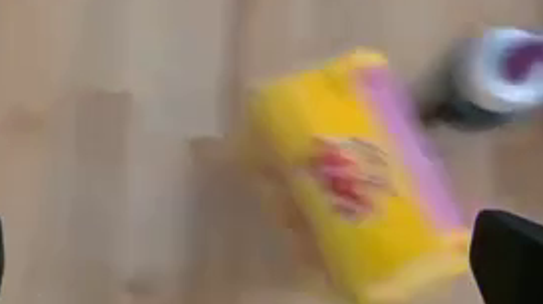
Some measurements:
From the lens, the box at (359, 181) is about 0.19 metres away.
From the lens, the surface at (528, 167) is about 0.33 metres away.
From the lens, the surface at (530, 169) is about 0.33 metres away.
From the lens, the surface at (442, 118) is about 0.27 metres away.
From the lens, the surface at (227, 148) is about 0.31 metres away.
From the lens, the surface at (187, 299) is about 0.30 metres away.
